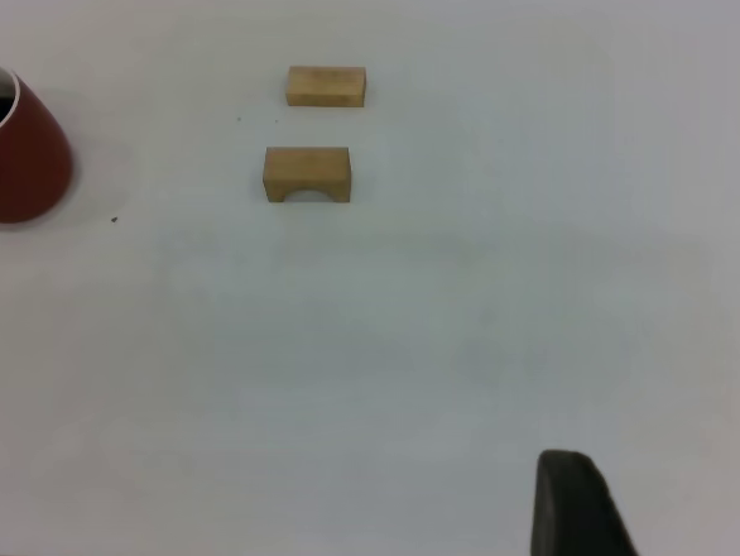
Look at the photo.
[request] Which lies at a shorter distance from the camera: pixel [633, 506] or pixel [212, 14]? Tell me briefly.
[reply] Should be pixel [633, 506].
